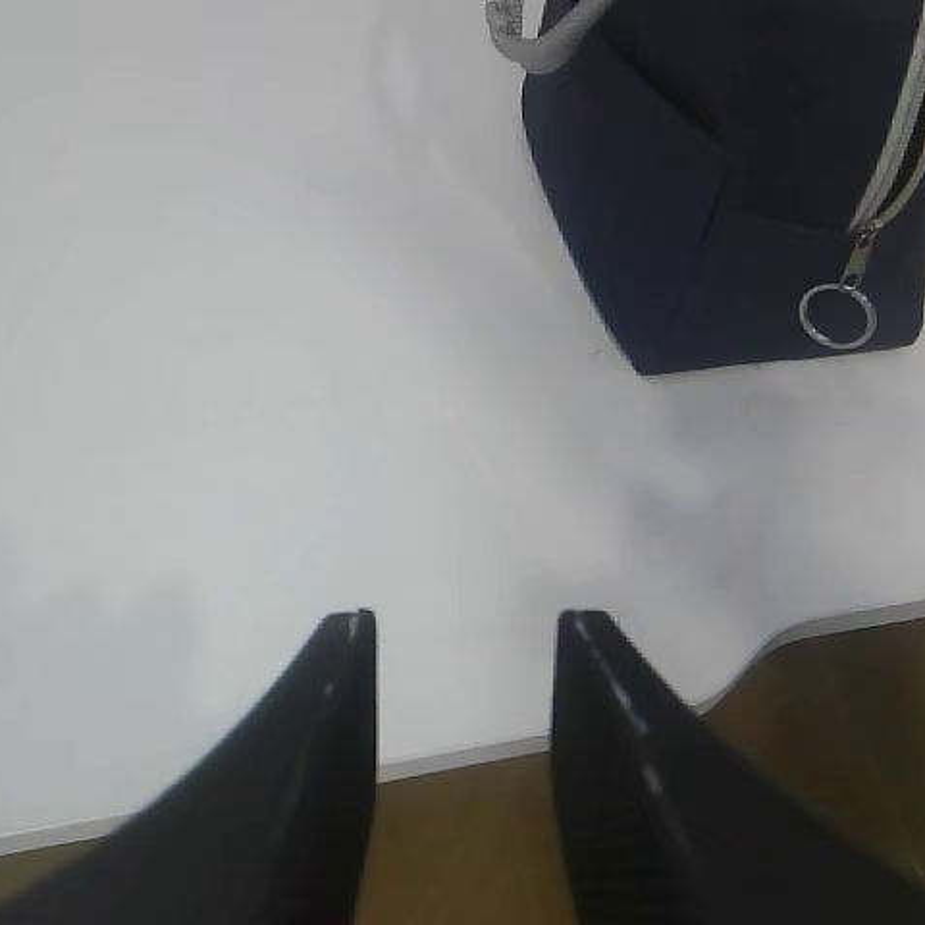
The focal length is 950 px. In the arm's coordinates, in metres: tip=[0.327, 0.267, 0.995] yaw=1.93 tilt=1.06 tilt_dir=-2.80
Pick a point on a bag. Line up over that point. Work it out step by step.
Bag: pixel (742, 155)
Going straight down, the gripper lands: below the picture
Offset right in the picture: about 0.105 m
Offset up in the picture: about 0.245 m
Picture right, in the arm's axes = (cos(yaw), sin(yaw)) = (cos(1.93), sin(1.93)) = (-0.352, 0.936)
Picture up, in the arm's axes = (-sin(yaw), cos(yaw)) = (-0.936, -0.352)
Move = offset right * picture right + offset up * picture up = 0.105 * (-0.352, 0.936) + 0.245 * (-0.936, -0.352) = (-0.266, 0.012) m
New position = tip + move = (0.327, 0.267) + (-0.266, 0.012) = (0.061, 0.279) m
Distance to move = sqrt((-0.266)^2 + 0.012^2) = 0.266 m
Lined up before moving (within 0.02 m)? 0.266 >= 0.02, so no
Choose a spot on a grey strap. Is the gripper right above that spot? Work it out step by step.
Grey strap: pixel (546, 52)
Going straight down, the gripper lands: below the picture
Offset right in the picture: about 0.037 m
Offset up in the picture: about 0.315 m
Picture right, in the arm's axes = (cos(yaw), sin(yaw)) = (cos(1.93), sin(1.93)) = (-0.352, 0.936)
Picture up, in the arm's axes = (-sin(yaw), cos(yaw)) = (-0.936, -0.352)
Move = offset right * picture right + offset up * picture up = 0.037 * (-0.352, 0.936) + 0.315 * (-0.936, -0.352) = (-0.308, -0.076) m
New position = tip + move = (0.327, 0.267) + (-0.308, -0.076) = (0.019, 0.191) m
Distance to move = sqrt((-0.308)^2 + (-0.076)^2) = 0.317 m
Lined up (within 0.02 m)? 0.317 >= 0.02, so no
